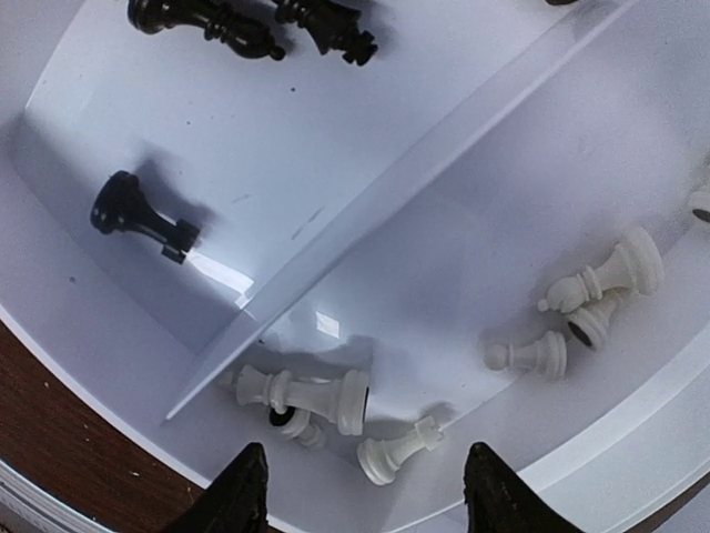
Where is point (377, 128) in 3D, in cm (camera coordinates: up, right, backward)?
(3.2, 0.4, -8.5)

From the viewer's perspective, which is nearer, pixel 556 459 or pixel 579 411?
pixel 579 411

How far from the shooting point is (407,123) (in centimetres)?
8.4

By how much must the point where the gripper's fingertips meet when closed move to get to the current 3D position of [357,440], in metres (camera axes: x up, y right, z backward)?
(-0.009, -0.003, -0.033)

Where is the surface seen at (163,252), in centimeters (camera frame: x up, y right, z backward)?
(0.3, -5.0, -8.7)

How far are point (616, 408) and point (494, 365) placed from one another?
0.040 metres

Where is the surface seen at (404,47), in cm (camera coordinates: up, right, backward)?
(5.0, 1.0, -7.7)

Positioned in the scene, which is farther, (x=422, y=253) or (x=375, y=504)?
(x=375, y=504)

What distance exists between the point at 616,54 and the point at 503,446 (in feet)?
0.392

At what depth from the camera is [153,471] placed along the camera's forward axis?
148mm

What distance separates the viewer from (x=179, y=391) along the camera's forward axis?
96 millimetres

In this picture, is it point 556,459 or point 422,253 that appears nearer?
point 422,253

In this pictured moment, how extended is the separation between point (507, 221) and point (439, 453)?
0.081 meters

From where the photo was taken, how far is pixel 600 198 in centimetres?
9.0

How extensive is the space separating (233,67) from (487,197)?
7.1 centimetres

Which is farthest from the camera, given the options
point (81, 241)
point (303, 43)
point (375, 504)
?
point (375, 504)

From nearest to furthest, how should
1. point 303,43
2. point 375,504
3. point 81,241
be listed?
point 303,43, point 81,241, point 375,504

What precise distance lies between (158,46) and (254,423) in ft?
0.371

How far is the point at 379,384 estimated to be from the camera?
0.379 ft

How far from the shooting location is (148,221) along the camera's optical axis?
0.085 metres

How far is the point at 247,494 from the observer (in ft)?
0.245

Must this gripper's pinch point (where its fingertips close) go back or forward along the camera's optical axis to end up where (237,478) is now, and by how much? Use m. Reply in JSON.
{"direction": "back", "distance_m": 0.019}

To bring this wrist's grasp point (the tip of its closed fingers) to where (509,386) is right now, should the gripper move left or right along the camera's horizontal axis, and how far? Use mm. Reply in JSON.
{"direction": "right", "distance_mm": 48}

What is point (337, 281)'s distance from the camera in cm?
10.1

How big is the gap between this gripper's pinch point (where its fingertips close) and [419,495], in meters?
0.037

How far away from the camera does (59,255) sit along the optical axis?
8.9 cm

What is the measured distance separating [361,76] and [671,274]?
4.29 inches
